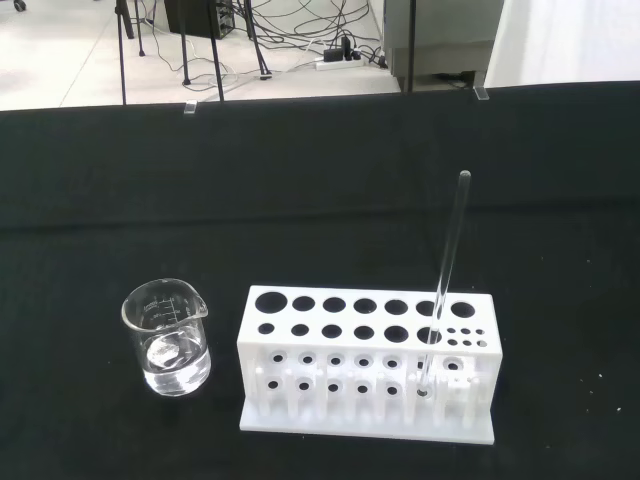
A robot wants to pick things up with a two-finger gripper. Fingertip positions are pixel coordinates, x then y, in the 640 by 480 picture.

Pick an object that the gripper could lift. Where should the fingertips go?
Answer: [[117, 339], [214, 309]]

